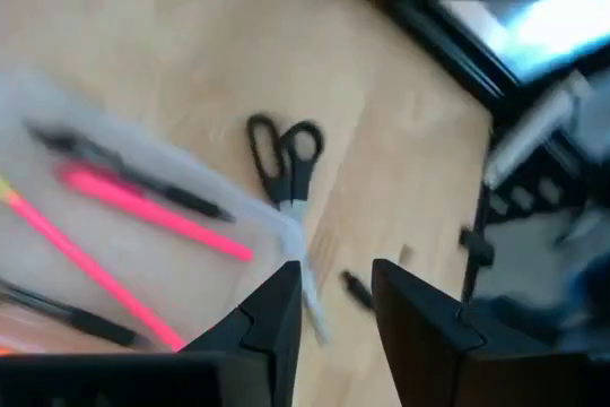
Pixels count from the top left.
Input: Determine how far the end effector tips are from the tray at [5, 124]. [inches]
Output: 8.9
